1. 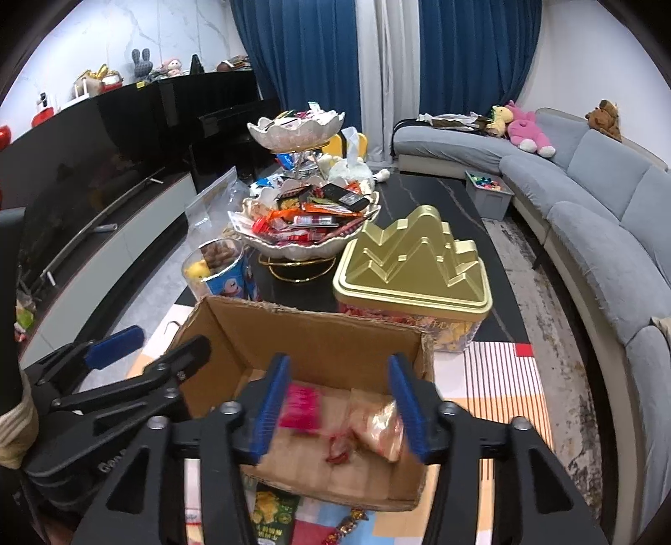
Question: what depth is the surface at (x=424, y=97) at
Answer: Around 182 centimeters

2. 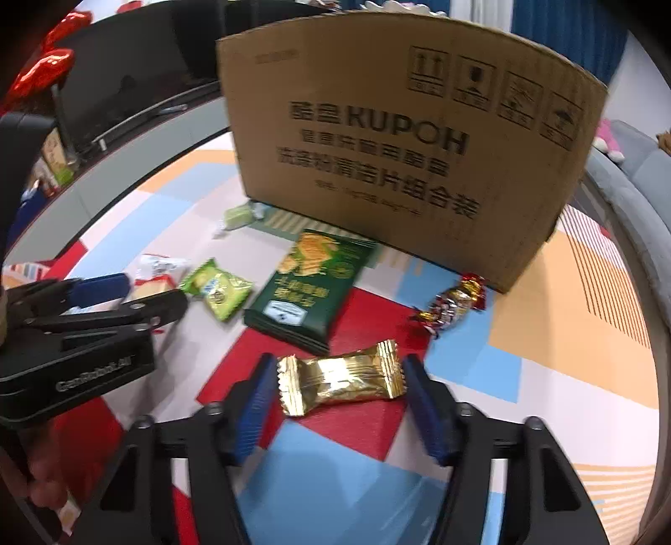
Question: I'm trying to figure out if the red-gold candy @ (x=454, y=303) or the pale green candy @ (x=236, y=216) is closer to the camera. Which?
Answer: The red-gold candy

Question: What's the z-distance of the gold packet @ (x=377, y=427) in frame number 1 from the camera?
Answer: Around 23 centimeters

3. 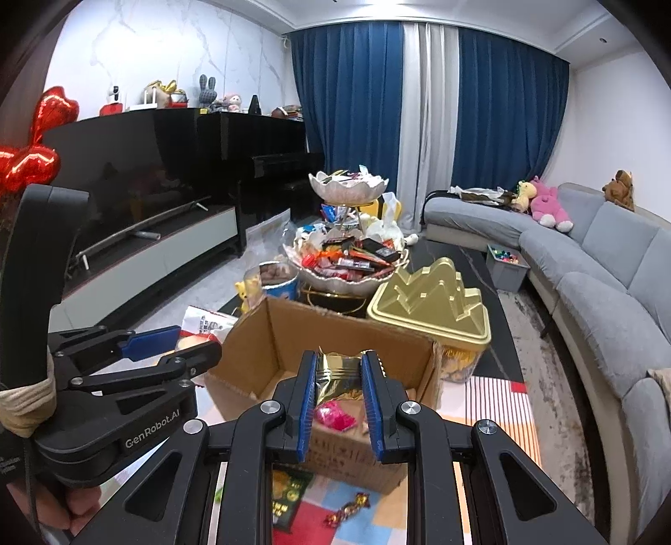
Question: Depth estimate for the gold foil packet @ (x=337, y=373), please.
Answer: Around 11 centimeters

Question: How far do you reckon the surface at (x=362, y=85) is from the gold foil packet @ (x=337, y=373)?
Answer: Around 281 centimeters

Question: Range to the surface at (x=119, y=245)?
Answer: Around 104 centimeters

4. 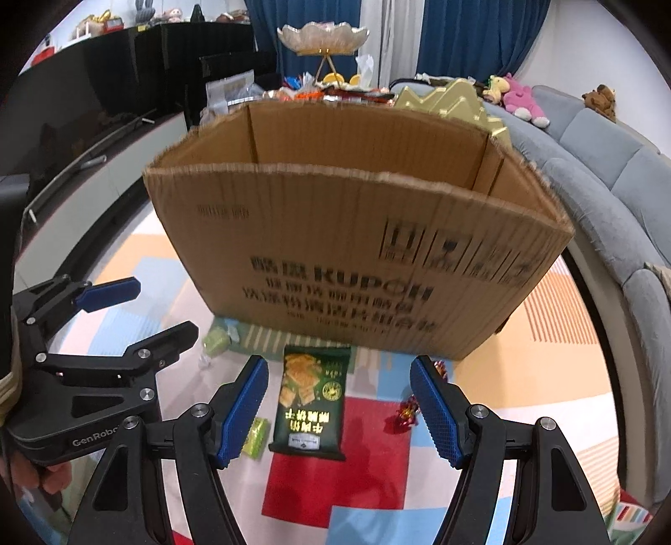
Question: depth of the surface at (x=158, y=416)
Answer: Around 8 centimeters

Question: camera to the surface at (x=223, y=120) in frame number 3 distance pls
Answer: Around 141 centimeters

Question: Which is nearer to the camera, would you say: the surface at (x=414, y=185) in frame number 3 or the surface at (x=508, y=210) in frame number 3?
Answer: The surface at (x=508, y=210) in frame number 3

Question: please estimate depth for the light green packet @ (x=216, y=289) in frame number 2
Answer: Around 14 centimeters

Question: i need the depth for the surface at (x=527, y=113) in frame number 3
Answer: Around 159 centimeters

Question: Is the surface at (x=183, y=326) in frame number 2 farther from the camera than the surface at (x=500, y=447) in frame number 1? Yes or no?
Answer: Yes

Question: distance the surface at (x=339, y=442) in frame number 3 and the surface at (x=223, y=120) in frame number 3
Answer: Around 197 centimeters

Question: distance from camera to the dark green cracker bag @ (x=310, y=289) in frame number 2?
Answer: Around 14 centimeters

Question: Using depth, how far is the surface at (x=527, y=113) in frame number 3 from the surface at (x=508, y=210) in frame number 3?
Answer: Around 119 centimeters

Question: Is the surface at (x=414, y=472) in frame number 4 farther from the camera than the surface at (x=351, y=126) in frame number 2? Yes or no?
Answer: Yes

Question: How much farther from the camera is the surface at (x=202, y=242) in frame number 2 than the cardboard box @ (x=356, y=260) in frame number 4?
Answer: 6 centimeters

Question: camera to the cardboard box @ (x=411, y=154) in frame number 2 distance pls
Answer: Around 12 centimeters

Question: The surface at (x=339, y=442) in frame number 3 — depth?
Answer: Around 18 centimeters

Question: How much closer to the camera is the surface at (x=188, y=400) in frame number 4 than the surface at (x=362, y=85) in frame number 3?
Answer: 183 centimeters

